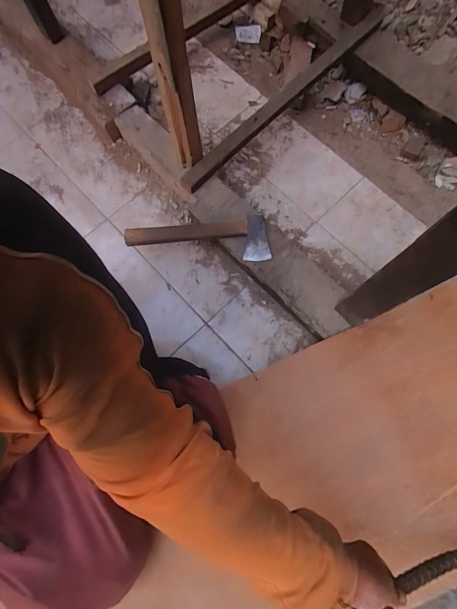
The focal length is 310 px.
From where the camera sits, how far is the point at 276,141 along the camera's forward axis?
3.045 feet

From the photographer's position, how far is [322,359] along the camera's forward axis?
2.149ft

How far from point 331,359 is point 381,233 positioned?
41.1 centimetres

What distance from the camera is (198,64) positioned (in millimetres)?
1056

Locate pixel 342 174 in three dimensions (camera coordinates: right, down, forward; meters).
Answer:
(0.328, -0.374, 0.884)

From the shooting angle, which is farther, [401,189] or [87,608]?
[401,189]

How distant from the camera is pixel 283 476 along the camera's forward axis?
0.57 m

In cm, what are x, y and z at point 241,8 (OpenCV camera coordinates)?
(4.8, -110.9, 114.0)

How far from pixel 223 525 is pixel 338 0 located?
1.71m

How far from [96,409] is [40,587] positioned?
0.39 metres

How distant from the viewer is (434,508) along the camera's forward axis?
497 millimetres

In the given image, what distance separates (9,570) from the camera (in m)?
0.41

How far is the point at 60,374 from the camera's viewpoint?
0.19 meters

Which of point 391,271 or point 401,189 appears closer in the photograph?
point 391,271

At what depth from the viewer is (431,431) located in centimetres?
55.5

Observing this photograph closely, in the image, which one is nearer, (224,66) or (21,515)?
(21,515)

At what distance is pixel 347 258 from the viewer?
0.82m

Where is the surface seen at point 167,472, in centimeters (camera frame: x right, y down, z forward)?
(-5.9, 16.3, 30.2)

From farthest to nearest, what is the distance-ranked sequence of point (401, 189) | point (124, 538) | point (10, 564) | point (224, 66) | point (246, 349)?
point (224, 66)
point (401, 189)
point (246, 349)
point (124, 538)
point (10, 564)

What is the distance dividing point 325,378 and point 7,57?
1.50m

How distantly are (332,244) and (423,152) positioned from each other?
1.469ft

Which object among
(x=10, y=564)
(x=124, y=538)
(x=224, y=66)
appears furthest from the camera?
(x=224, y=66)

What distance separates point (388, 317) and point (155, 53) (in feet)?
2.28
